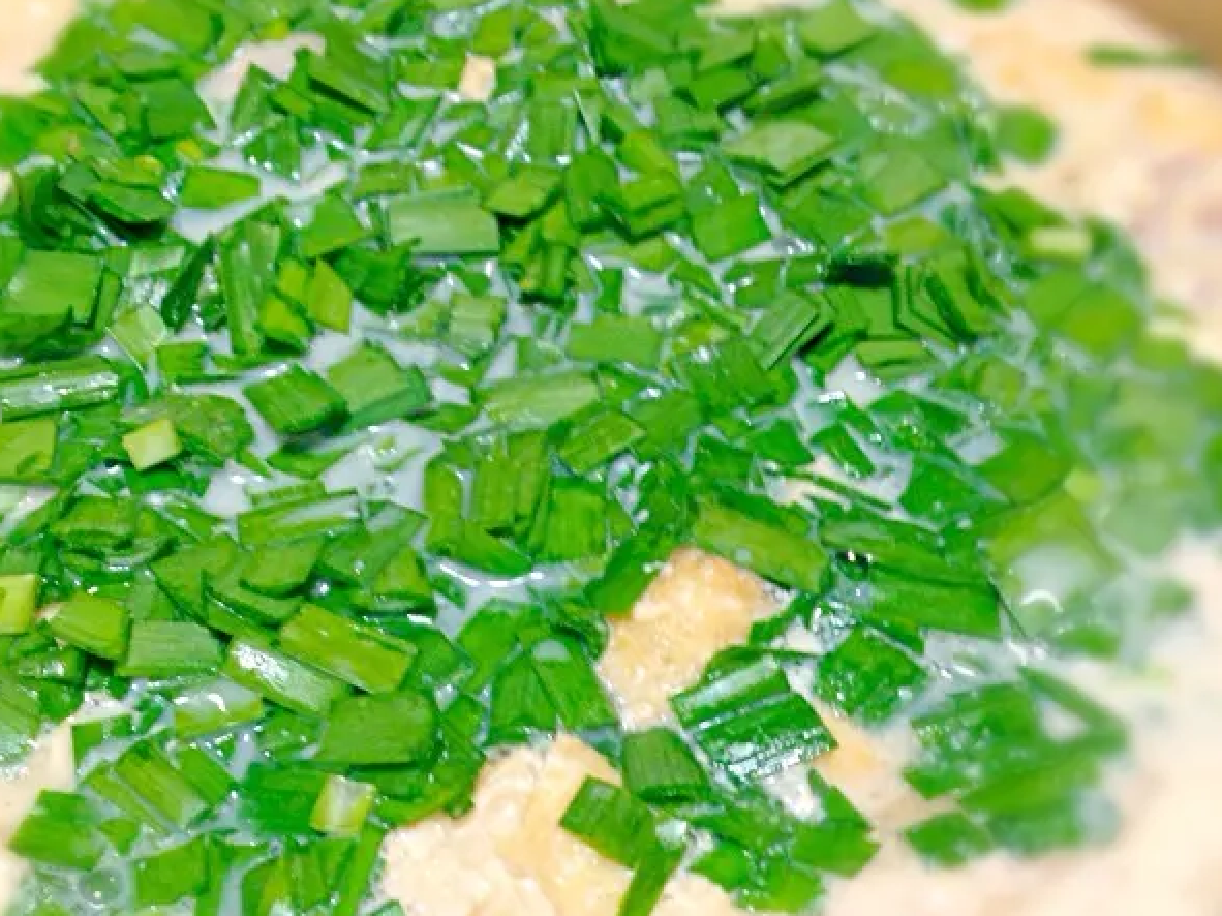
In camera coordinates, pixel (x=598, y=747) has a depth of 31 centimeters.
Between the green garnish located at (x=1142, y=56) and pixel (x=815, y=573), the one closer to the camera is pixel (x=815, y=573).
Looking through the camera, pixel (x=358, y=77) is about 38 centimeters away.
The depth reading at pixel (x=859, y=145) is 37 centimeters.
